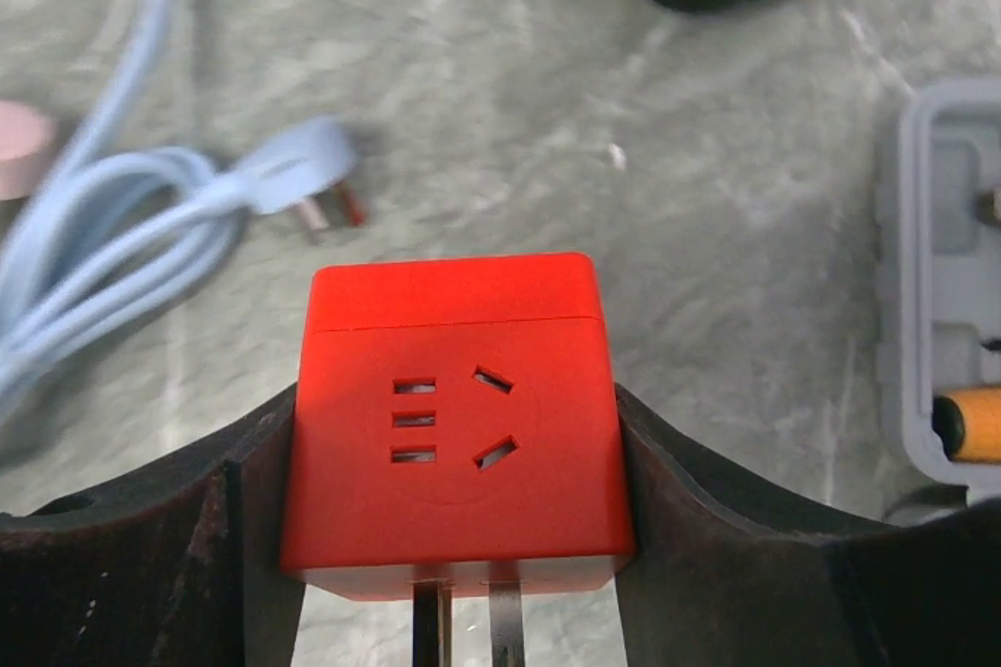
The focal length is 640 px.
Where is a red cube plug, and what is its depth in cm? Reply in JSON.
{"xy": [458, 461], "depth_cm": 10.9}
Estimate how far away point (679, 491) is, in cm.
8.2
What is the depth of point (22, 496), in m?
0.23
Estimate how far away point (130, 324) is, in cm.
22.8
